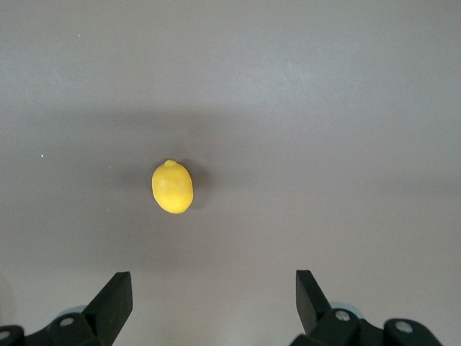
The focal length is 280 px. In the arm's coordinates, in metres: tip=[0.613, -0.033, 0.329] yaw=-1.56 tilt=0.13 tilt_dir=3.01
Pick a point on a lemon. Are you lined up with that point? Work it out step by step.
Lemon: at (171, 182)
Going straight down, the gripper lands at: (227, 161)
Error right in the picture ≈ -0.087 m
Error up in the picture ≈ -0.020 m
Picture right, in the arm's axes = (cos(yaw), sin(yaw)) = (cos(-1.56), sin(-1.56)) = (0.011, -1.000)
Picture up, in the arm's axes = (-sin(yaw), cos(yaw)) = (1.000, 0.011)
Move = error right × picture right + error up × picture up = -0.087 × (0.011, -1.000) + (-0.020) × (1.000, 0.011) = (-0.021, 0.087) m
Target = tip + move = (0.613, -0.033) + (-0.021, 0.087) = (0.592, 0.054) m
Distance to move = √((-0.021)² + 0.087²) = 0.089 m
Lined up (within 0.02 m)? 0.089 ≥ 0.02, so no
